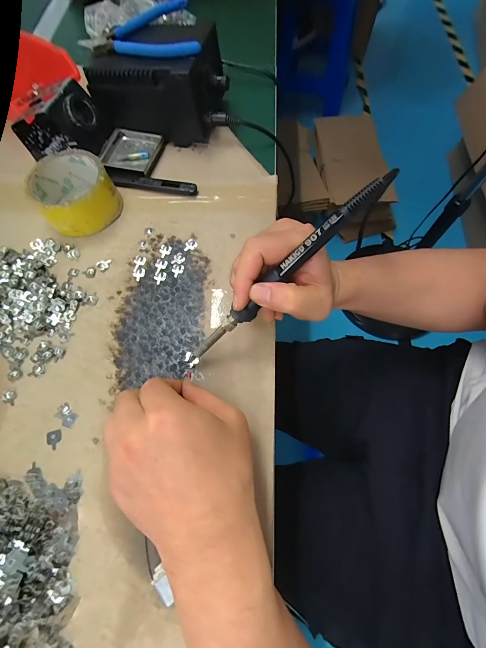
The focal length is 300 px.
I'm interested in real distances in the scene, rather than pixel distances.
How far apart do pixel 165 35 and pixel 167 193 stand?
232 millimetres

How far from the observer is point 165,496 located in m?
0.177

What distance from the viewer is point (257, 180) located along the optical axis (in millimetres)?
378

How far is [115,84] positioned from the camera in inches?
13.89

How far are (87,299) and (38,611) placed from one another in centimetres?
25.5

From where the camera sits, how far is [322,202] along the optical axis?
1067 millimetres

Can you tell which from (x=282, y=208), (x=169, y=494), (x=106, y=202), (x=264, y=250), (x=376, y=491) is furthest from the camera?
(x=282, y=208)

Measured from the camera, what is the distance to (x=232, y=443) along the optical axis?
199 mm

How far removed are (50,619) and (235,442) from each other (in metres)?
0.188

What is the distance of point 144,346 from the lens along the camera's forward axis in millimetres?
299

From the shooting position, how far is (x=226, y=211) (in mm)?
360

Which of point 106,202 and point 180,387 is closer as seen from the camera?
point 180,387

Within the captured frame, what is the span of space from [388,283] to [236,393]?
187 mm

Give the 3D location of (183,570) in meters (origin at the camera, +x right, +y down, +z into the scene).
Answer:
(-0.033, 0.139, 0.169)

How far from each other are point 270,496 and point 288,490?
0.997 ft

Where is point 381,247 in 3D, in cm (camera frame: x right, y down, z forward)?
(57.5, -31.7, 124.6)

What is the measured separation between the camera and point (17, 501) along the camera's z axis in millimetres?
244

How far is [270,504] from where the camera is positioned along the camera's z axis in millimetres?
237

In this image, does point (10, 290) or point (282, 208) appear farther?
point (282, 208)

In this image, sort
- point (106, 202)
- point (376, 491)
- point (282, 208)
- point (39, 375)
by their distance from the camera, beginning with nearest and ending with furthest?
point (39, 375) < point (106, 202) < point (376, 491) < point (282, 208)

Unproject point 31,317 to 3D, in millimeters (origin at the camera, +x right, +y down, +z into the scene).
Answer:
(-218, -7, 308)

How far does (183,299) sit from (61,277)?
141mm

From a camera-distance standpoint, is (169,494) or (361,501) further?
(361,501)
